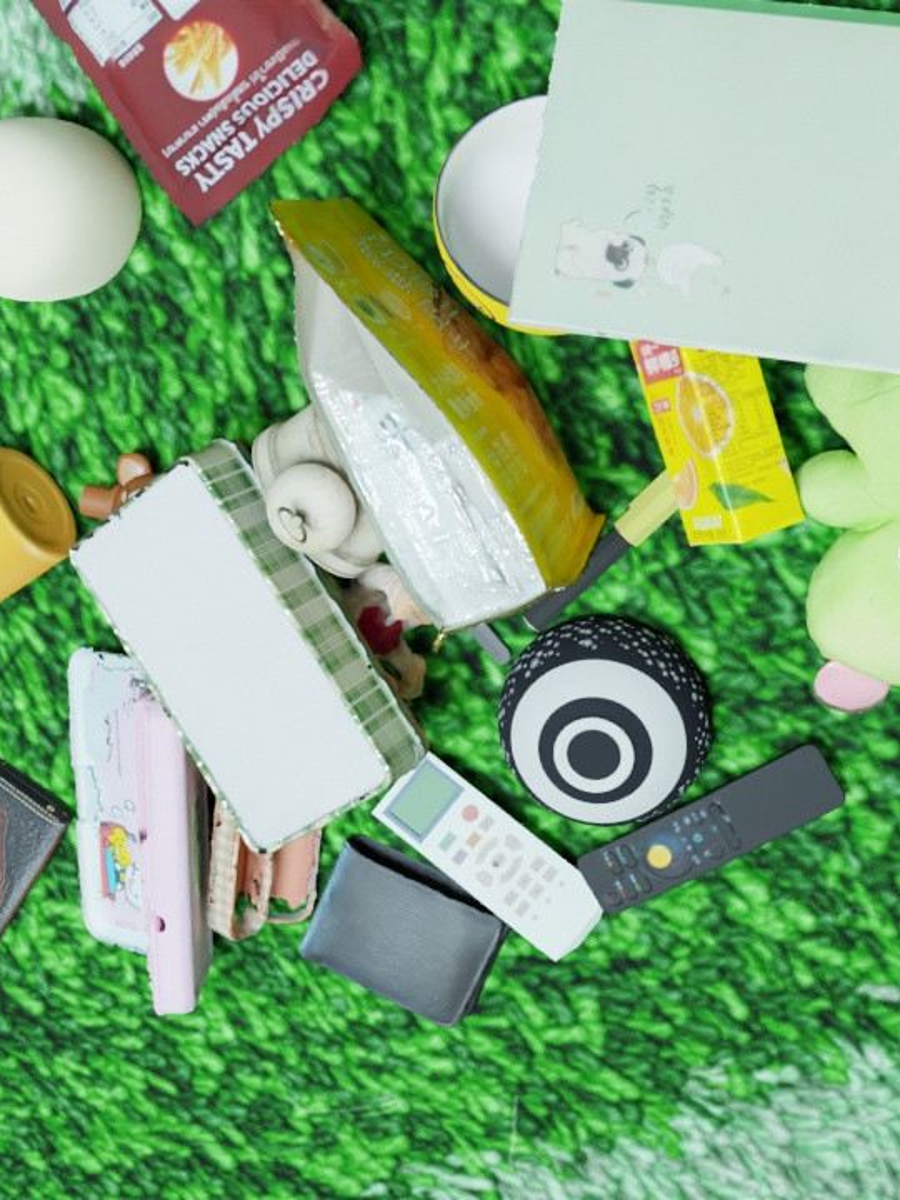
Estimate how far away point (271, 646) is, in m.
0.794
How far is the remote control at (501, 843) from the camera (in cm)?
90.0
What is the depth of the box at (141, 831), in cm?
92.9
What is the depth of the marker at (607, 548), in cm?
83.9
